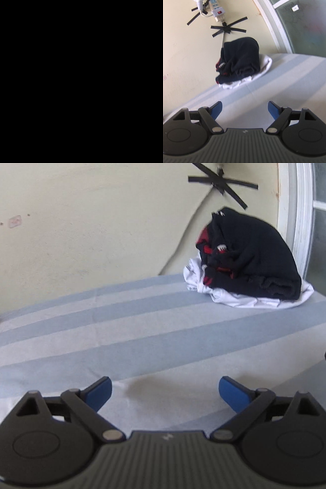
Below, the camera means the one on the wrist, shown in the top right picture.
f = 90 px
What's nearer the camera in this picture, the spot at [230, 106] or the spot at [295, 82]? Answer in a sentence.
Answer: The spot at [295, 82] is nearer.
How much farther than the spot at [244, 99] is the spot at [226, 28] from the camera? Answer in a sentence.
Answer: The spot at [226, 28] is 18.1cm farther back.
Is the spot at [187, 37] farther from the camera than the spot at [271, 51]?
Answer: no
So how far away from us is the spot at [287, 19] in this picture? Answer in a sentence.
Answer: It's 36.3cm away.
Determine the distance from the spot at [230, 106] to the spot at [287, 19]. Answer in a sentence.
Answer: I get 48.1cm.
